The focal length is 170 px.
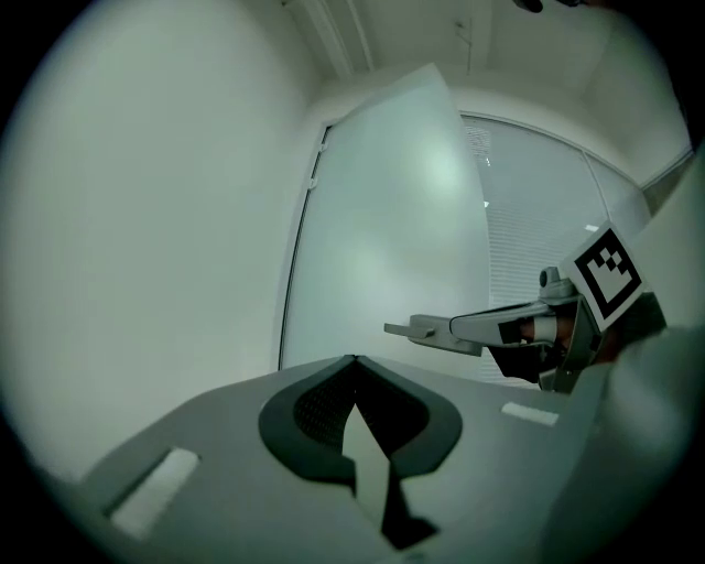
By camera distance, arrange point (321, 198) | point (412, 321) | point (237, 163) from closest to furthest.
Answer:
point (412, 321)
point (237, 163)
point (321, 198)

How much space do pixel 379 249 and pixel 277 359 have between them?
0.79m

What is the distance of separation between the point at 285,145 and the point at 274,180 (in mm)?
280

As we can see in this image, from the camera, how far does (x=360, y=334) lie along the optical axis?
0.75 metres

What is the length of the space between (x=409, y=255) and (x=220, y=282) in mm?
852

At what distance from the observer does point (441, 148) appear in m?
0.73

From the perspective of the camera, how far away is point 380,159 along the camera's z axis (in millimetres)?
829

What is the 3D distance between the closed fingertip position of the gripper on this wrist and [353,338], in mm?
684

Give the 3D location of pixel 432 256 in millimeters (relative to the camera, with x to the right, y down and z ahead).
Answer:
(357, -106, 703)

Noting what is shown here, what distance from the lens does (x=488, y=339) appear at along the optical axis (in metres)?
0.13

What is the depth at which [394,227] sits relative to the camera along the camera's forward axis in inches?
30.16

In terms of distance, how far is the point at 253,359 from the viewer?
75.4 centimetres

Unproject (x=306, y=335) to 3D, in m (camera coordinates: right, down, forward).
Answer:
(-0.236, 0.286, 0.807)

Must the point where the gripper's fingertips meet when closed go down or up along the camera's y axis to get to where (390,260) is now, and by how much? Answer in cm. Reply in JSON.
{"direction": "up", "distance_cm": 14.1}

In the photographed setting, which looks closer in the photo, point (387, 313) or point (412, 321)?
point (412, 321)

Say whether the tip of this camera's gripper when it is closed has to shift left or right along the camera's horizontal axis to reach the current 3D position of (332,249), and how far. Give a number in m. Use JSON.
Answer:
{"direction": "left", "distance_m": 0.114}

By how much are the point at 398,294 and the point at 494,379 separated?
575 mm

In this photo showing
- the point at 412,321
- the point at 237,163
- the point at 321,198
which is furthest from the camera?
the point at 321,198

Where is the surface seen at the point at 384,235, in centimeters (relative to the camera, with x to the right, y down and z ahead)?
(15.4, -21.3, 77.5)

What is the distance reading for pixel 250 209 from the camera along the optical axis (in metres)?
0.71

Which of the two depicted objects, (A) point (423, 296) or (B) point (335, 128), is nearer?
(A) point (423, 296)

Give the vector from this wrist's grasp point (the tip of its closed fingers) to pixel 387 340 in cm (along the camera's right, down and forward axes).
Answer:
(14.7, 22.6, 61.0)

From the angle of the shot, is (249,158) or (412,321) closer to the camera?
(412,321)

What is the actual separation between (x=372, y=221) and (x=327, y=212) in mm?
261

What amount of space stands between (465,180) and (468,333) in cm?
88.5

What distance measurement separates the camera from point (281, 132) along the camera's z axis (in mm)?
790

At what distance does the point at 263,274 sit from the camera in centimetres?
79.6
